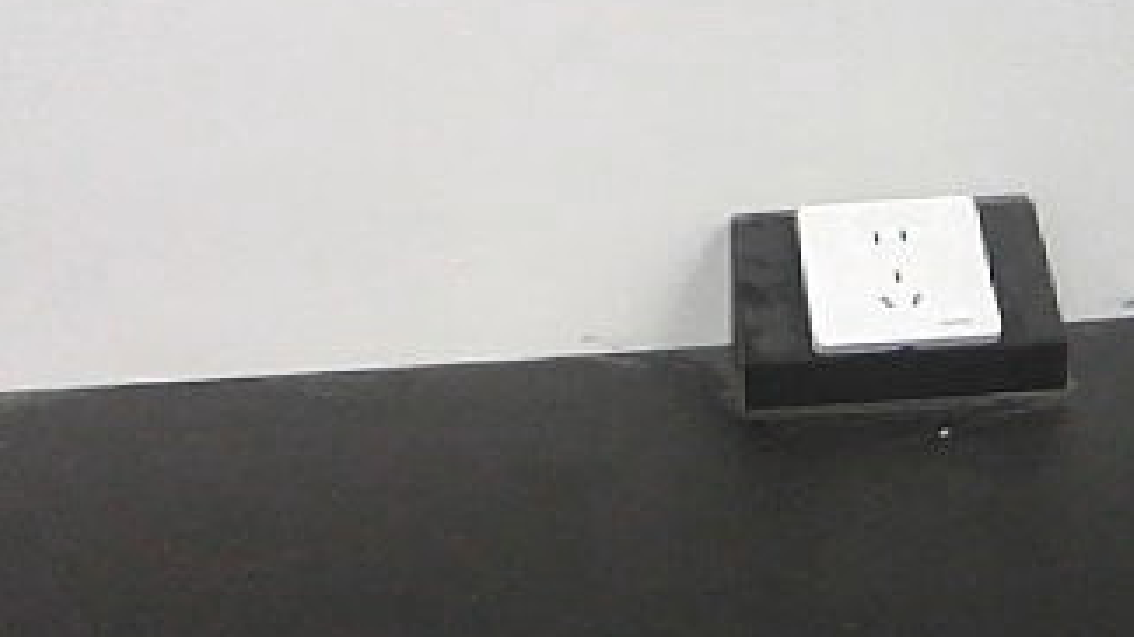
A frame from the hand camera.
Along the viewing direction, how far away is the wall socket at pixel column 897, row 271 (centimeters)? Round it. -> I'd estimate 80 centimeters.
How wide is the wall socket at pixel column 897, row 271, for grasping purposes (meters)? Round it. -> Something like 0.08 meters.
